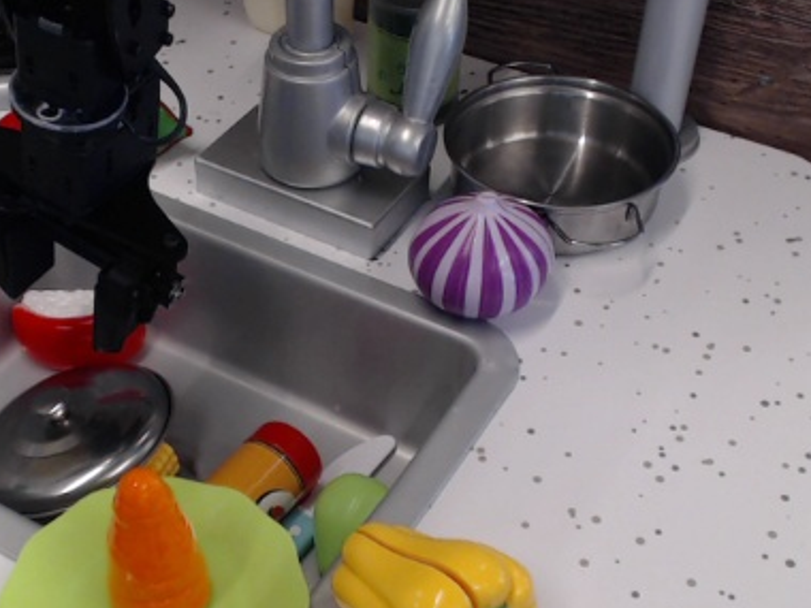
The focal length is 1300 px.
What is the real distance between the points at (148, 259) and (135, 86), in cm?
6.3
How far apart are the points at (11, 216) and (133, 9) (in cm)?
11.6
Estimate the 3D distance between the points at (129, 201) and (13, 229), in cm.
5.9
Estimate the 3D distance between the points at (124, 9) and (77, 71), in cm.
2.8
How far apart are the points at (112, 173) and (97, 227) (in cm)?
2.0
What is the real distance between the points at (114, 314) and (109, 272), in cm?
2.1
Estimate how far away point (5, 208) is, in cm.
49.3
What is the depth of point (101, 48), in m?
0.419
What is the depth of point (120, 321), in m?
0.490
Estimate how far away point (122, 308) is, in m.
0.483
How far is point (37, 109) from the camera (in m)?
0.434
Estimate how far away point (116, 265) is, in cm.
47.6
